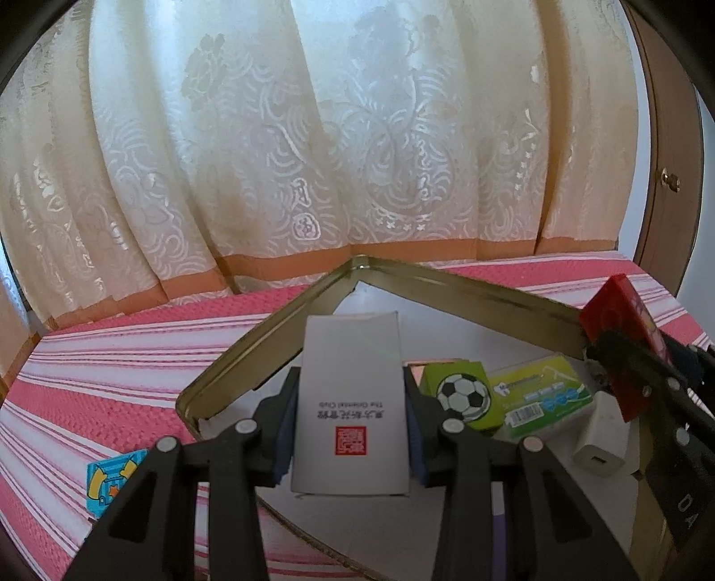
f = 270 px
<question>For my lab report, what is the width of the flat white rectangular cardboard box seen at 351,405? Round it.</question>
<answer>4 centimetres</answer>
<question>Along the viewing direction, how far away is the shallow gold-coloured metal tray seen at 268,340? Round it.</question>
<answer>18 centimetres</answer>
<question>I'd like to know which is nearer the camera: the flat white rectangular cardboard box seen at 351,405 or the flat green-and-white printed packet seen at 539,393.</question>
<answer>the flat white rectangular cardboard box</answer>
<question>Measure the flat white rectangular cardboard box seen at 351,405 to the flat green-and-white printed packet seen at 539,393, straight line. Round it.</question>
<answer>12 centimetres</answer>
